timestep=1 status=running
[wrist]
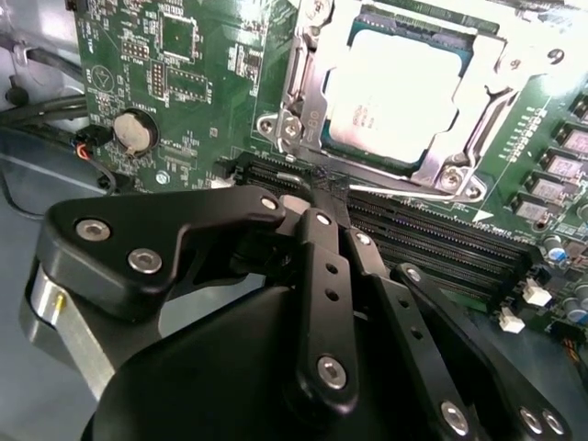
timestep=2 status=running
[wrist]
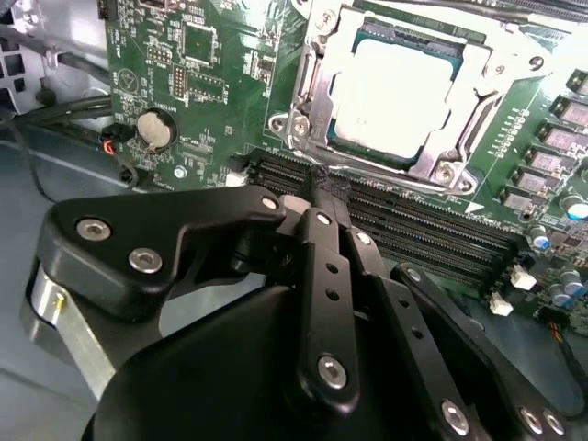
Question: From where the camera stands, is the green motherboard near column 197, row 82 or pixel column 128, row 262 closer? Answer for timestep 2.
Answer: pixel column 128, row 262

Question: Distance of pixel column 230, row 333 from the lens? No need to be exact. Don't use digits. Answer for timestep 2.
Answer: three inches

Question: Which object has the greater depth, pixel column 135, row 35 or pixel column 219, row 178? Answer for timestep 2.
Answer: pixel column 219, row 178

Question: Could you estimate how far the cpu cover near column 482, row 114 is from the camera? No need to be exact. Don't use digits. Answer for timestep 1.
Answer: five inches

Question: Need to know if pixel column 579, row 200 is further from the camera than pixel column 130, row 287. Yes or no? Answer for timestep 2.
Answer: yes

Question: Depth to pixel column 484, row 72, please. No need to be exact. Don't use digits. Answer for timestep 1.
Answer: five inches

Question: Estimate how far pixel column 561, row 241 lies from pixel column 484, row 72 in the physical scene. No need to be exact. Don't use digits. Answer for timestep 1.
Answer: three inches

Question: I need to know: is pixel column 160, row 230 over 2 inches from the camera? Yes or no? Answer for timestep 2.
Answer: yes

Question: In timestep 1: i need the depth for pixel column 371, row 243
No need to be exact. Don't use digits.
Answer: five inches

